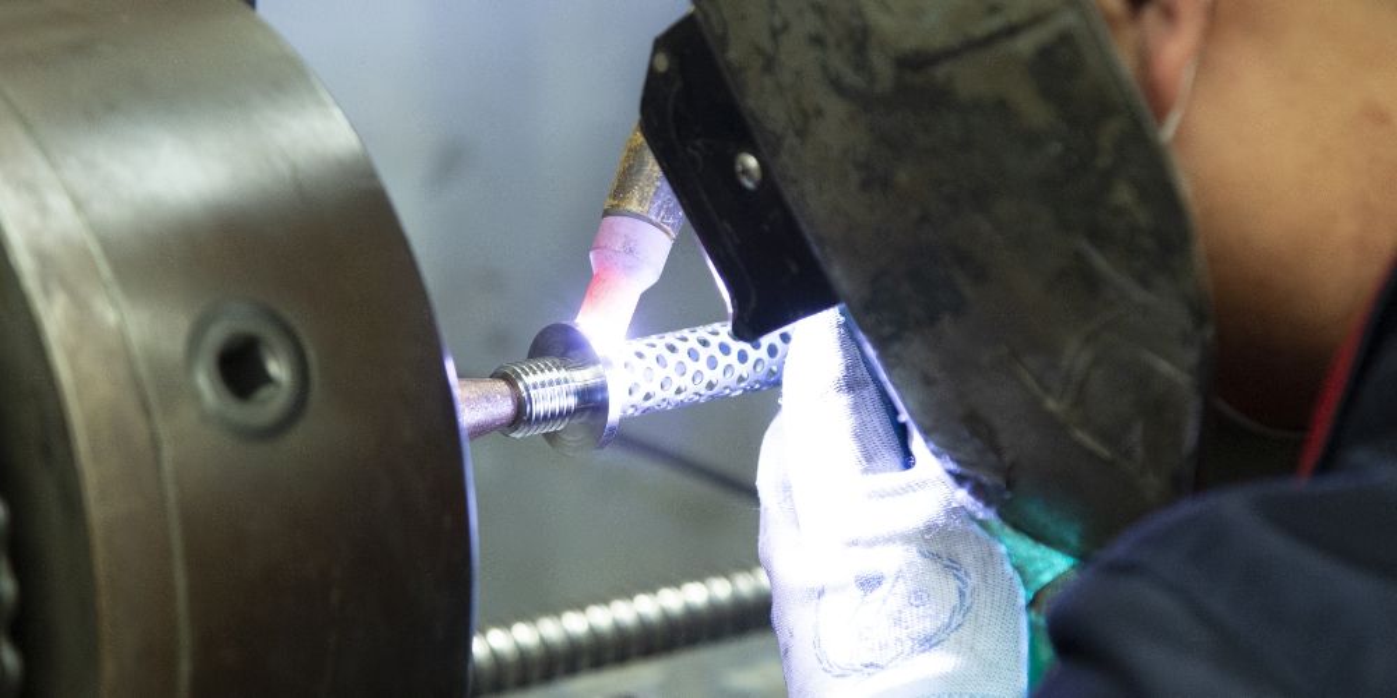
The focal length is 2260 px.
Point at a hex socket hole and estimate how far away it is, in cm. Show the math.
Pixel: (249, 367)
Edge pixels: (220, 303), (277, 432)
Size in the image = √((277 − 220)² + (432 − 303)²) = 141 px
Actual size ≈ 4.0 cm
Distance = focal length × actual size ÷ size in the image = 2260 × 4.0 ÷ 141 = 64.1 cm
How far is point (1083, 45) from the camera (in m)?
0.632
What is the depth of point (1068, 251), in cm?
65.1
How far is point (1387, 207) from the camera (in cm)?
67.2
